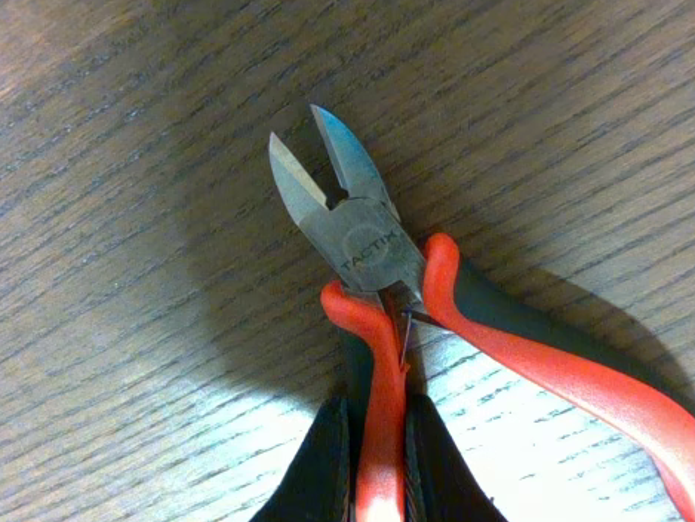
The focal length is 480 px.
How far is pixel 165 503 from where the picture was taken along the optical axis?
0.108 meters

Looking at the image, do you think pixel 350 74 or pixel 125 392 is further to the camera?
pixel 125 392

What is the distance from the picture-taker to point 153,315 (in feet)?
0.303

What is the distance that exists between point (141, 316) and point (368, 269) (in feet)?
0.147

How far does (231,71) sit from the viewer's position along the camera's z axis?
0.251 ft

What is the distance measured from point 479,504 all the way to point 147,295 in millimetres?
67

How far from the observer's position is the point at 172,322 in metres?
0.093

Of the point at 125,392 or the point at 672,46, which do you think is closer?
the point at 672,46

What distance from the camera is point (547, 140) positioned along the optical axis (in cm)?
7.6

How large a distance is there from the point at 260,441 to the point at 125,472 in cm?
3.2

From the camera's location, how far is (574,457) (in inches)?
3.79

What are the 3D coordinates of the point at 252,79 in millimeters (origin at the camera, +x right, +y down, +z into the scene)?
(-15, -29, 77)

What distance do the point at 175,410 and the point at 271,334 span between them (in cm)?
2.8

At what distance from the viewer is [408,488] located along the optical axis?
80mm

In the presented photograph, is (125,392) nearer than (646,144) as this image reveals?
No

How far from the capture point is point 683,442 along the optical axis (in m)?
0.083

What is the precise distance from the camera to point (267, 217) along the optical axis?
0.276 ft

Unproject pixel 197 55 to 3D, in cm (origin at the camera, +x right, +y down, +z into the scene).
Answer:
(-2.3, -3.2, 7.6)

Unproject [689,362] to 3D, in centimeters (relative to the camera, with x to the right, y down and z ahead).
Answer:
(6.5, 1.9, 8.7)

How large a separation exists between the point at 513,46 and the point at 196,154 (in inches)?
2.11

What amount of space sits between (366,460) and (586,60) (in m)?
0.074
